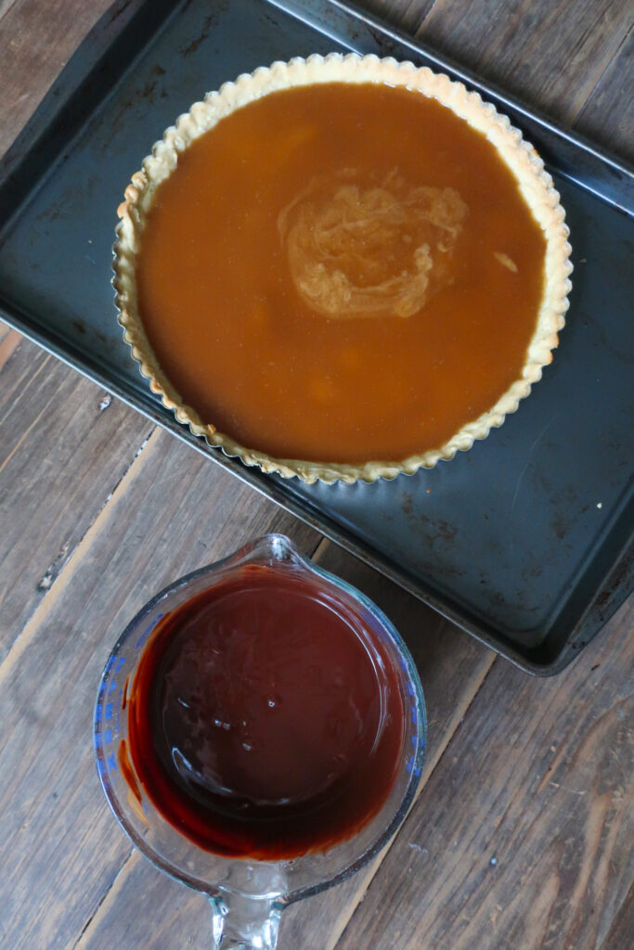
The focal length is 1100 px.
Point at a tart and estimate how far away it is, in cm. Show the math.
Pixel: (342, 266)
Edge pixels: (118, 270), (570, 266)
Apparent size = √((570 - 118)² + (270 - 266)²) = 452 px
Real size ≈ 24.3 cm
Distance from the camera = focal length × real size / apparent size = 1100 × 24.3 / 452 = 59.1 cm
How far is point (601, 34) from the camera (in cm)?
62.0
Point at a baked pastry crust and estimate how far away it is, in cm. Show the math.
Pixel: (349, 72)
Edge pixels: (117, 232), (569, 254)
Apparent size = √((569 - 117)² + (254 - 232)²) = 453 px
Real size ≈ 24.3 cm
Distance from the camera = focal length × real size / apparent size = 1100 × 24.3 / 453 = 59.0 cm
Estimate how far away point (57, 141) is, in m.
0.611
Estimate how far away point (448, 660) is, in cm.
60.1
